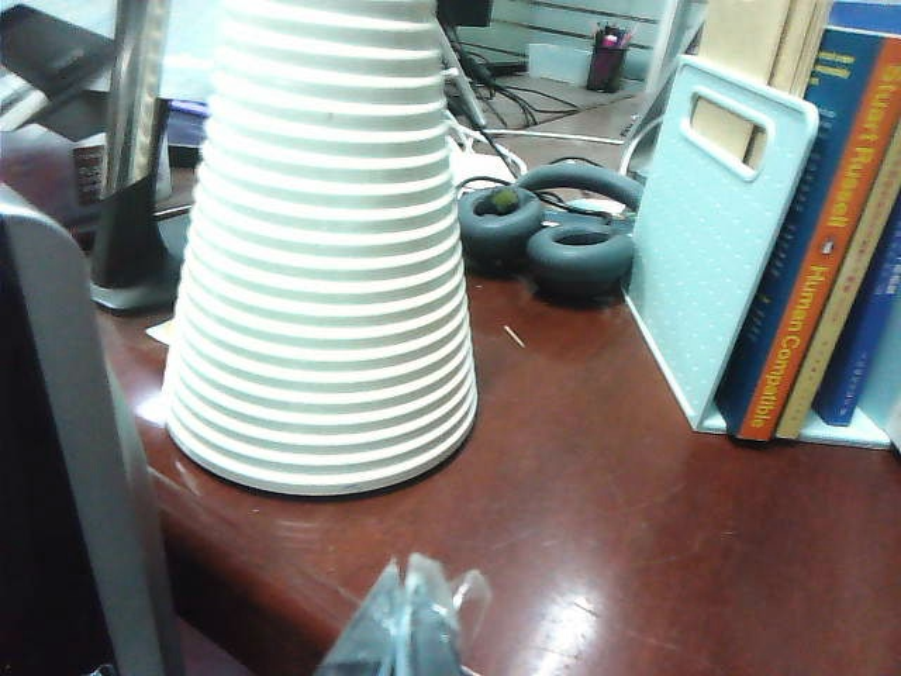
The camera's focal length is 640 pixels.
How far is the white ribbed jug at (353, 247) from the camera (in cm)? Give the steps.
True size ≈ 12.5 cm
Opposite edges: (187, 247), (459, 247)
Size in the image = 459 - 187 = 272 px
Depth = focal length · true size / size in the image = 640 · 12.5 / 272 = 29.4 cm
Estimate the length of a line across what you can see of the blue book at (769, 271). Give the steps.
True size ≈ 20.8 cm
Opposite edges: (719, 410), (855, 33)
Size in the image = √((855 - 719)² + (410 - 33)²) = 401 px
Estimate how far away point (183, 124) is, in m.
0.657
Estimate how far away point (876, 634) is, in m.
0.270
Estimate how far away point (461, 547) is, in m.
0.284
